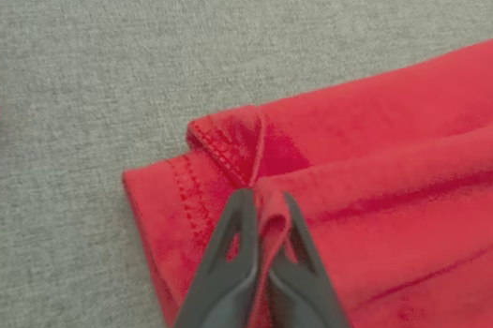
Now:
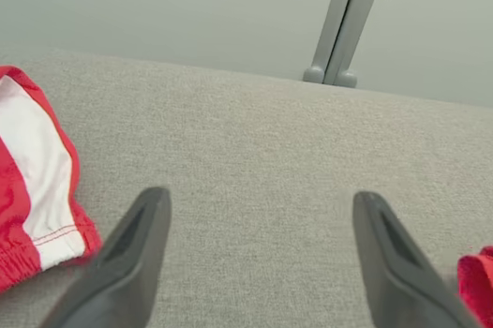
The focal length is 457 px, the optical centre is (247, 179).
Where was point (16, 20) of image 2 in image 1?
out of view
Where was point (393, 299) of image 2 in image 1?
on the gripper
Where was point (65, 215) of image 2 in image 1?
out of view
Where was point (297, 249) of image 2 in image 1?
[330, 55]
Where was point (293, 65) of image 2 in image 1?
out of view
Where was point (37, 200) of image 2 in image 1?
out of view
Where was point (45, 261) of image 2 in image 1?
out of view
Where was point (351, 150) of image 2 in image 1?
out of view
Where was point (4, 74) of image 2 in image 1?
out of view
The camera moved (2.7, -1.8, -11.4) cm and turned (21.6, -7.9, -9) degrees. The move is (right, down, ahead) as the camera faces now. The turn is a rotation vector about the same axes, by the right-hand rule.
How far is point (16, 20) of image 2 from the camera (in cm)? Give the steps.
Match in image 1: out of view, so can't triangulate
Depth ≈ 75.2 cm
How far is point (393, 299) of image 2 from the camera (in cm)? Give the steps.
Match in image 1: it moves with the camera, so can't triangulate
Depth ≈ 8.1 cm
